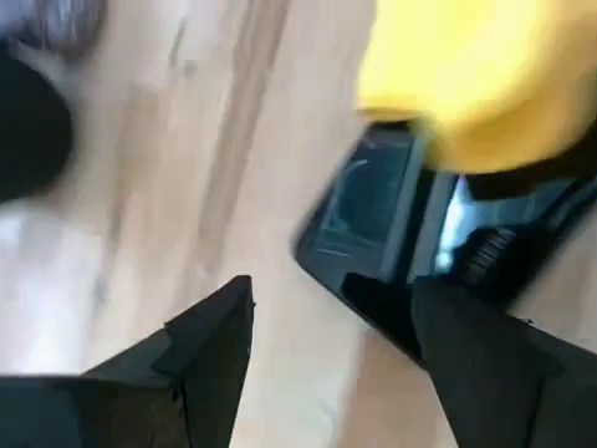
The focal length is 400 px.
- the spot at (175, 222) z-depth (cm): 20.5
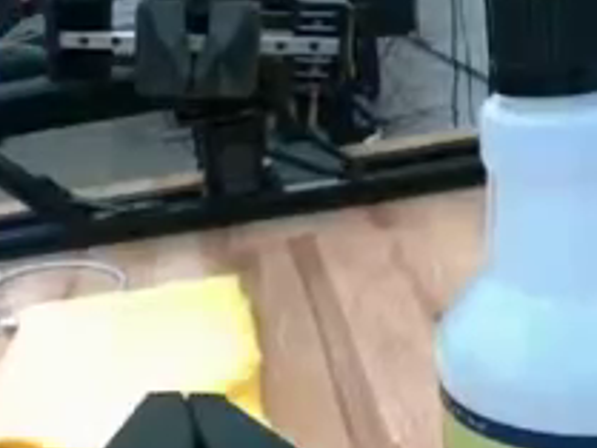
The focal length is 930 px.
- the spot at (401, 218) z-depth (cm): 73.8
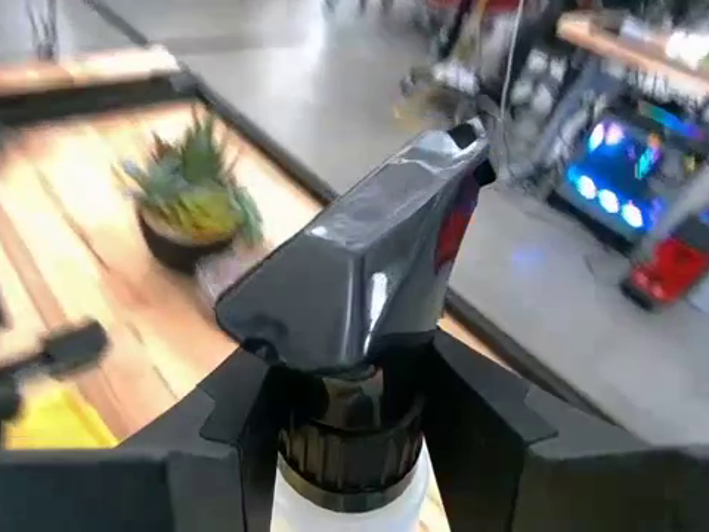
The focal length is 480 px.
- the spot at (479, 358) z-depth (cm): 8.8
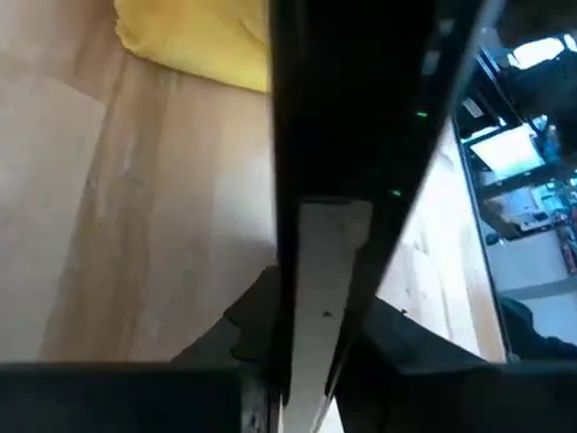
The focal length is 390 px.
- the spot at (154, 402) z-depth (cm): 3.5
